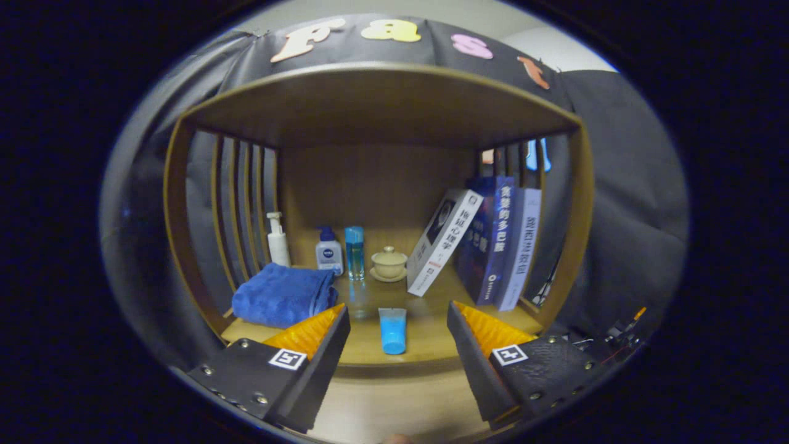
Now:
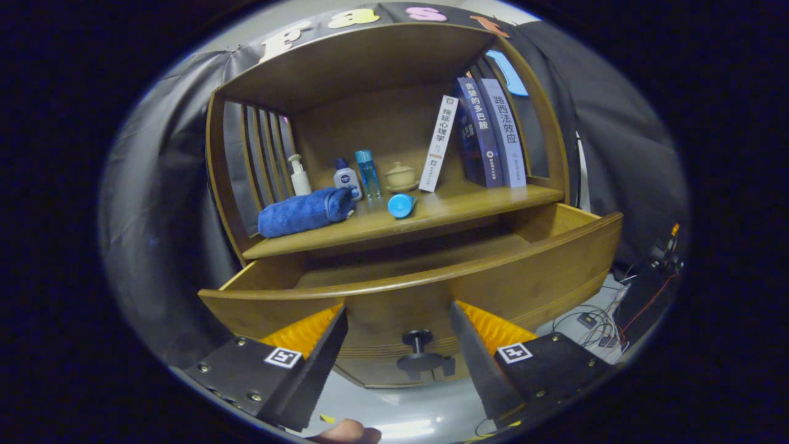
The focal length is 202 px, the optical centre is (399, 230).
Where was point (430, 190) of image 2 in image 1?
[419, 295]
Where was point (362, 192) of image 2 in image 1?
[344, 269]
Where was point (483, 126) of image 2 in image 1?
[499, 247]
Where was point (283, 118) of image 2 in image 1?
[270, 152]
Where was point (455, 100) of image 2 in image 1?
[479, 199]
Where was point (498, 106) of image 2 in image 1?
[527, 231]
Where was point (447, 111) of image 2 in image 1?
[465, 213]
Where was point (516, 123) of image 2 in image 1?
[534, 251]
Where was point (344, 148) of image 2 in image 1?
[334, 206]
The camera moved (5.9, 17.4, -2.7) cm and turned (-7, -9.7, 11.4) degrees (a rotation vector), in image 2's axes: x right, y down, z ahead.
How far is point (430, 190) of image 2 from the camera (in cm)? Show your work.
Match in image 1: (419, 295)
Lens distortion: too large to triangulate
Estimated depth ≈ 40.5 cm
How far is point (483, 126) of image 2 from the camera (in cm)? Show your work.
Match in image 1: (499, 247)
Lens distortion: too large to triangulate
Estimated depth ≈ 29.7 cm
